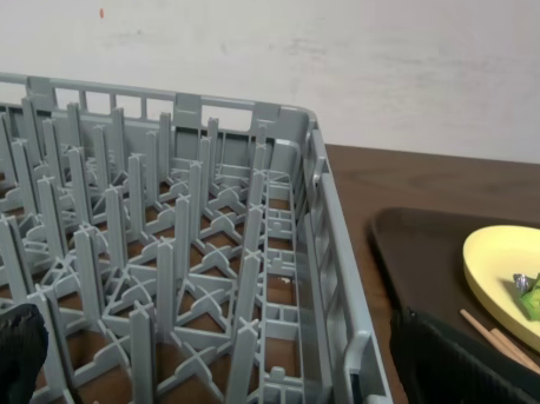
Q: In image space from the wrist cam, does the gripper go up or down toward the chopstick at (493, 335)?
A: down
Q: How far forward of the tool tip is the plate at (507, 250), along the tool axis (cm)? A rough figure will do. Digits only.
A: 26
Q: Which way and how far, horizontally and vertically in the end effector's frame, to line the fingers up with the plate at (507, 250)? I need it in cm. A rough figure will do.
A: 31 right, then 16 down
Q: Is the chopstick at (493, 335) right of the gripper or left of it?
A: right
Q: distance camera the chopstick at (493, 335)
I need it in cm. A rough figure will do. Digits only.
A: 30
